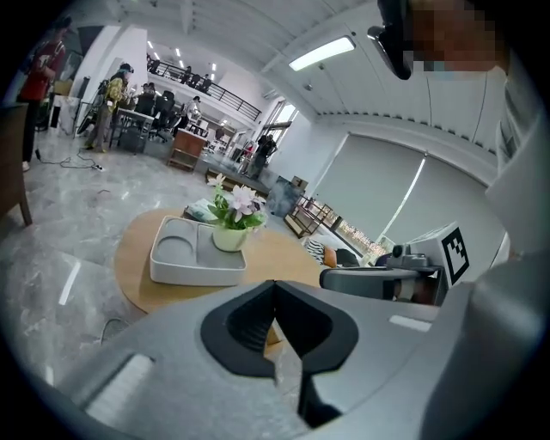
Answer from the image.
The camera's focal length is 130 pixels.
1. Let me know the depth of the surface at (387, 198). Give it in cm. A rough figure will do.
182 cm
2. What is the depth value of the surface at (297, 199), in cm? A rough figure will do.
289 cm
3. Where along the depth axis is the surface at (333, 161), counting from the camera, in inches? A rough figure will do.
110 in
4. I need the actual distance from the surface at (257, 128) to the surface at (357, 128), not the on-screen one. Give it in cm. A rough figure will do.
537 cm
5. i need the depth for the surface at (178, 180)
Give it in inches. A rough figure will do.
73 in
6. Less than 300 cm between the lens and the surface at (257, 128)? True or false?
False
